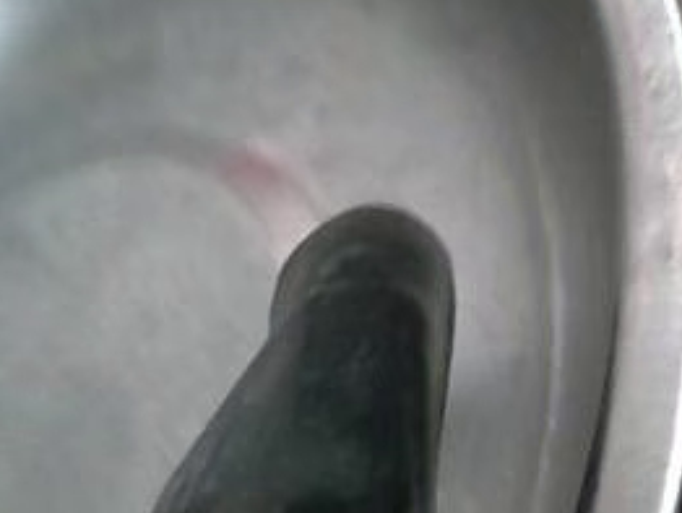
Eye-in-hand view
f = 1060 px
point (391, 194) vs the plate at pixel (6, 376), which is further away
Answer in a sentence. Measured from the camera, the farther of point (391, 194) and the plate at pixel (6, 376) is the plate at pixel (6, 376).
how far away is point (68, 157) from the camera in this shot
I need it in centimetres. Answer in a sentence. Point (68, 157) has a depth from the camera of 17.6 centimetres.
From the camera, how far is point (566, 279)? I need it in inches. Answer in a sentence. Looking through the camera, point (566, 279) is about 4.0 inches away.
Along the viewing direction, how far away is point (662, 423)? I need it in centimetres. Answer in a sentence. Along the camera's viewing axis, point (662, 423) is 6.2 centimetres out.
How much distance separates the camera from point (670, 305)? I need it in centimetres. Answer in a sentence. The distance between the lens and point (670, 305) is 6.5 centimetres.
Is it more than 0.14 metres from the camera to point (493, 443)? Nope
